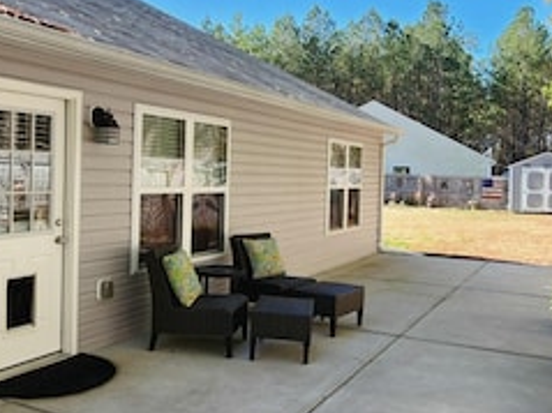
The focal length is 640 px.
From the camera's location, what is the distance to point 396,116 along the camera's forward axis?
29178mm

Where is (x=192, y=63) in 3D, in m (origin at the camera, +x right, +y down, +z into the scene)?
(-0.87, -1.51, 6.70)

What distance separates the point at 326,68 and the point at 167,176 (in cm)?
3303

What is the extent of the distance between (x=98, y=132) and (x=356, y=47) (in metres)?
35.1

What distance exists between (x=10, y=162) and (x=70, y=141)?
547 mm

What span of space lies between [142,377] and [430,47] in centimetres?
3688

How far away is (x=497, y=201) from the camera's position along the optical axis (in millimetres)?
27370

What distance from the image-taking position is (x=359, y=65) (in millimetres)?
38101

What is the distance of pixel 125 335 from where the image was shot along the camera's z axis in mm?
5792

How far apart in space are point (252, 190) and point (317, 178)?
2160 millimetres

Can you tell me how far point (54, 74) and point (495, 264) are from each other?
28.7ft

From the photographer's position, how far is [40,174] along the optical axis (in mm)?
4870

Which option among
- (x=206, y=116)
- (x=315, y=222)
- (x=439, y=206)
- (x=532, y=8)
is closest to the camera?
(x=206, y=116)

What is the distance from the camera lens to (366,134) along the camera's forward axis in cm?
1182

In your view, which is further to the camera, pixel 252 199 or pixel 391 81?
pixel 391 81

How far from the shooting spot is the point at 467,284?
29.9 feet

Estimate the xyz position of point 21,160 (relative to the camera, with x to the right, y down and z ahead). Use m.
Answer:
(-1.87, -0.34, 4.71)

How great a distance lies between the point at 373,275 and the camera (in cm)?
979

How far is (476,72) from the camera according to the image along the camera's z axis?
39.1 metres

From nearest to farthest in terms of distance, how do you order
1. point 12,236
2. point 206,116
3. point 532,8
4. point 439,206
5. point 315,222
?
point 12,236
point 206,116
point 315,222
point 439,206
point 532,8

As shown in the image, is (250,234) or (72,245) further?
(250,234)

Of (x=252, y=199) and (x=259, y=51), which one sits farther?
(x=259, y=51)

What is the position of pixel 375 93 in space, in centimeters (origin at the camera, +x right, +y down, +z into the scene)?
(603, -689, 3869)
